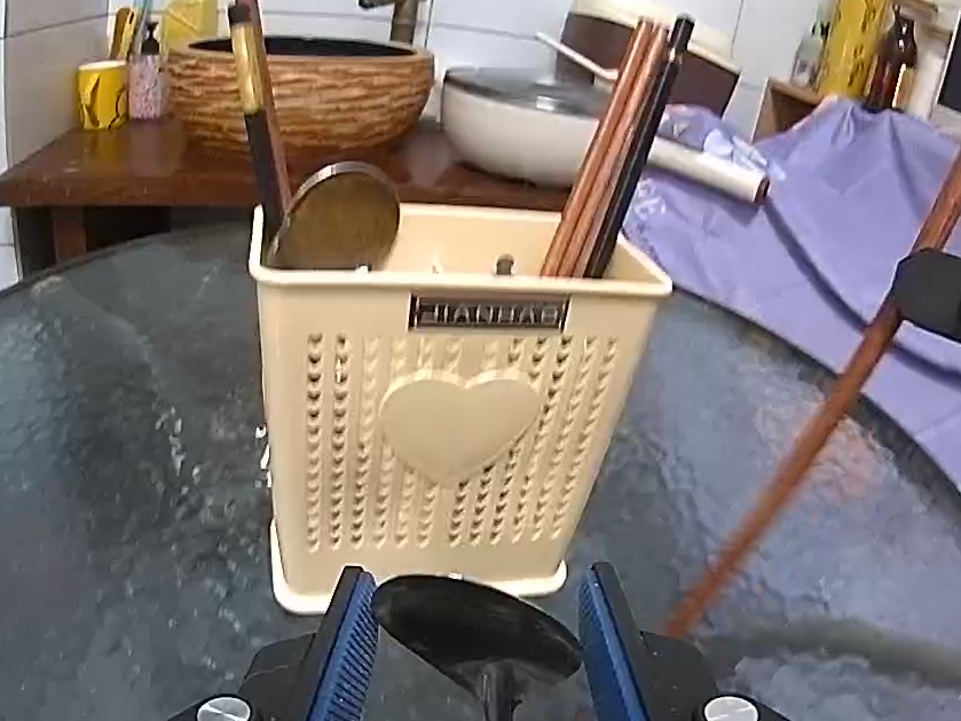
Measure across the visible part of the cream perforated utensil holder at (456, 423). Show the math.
Physical size ≈ 13.2 cm
Opposite edges: (266, 413), (631, 385)
Size in pixels = √((631 - 266)² + (413 - 385)²) = 366 px
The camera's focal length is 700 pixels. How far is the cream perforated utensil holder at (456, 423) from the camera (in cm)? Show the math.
Distance = focal length · physical size / size in pixels = 700 · 13.2 / 366 = 25.2 cm
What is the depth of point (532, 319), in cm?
23.0
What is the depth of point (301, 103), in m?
0.784
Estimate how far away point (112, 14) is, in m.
1.002
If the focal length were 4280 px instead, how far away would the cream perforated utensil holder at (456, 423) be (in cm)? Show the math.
Distance = focal length · physical size / size in pixels = 4280 · 13.2 / 366 = 154.4 cm
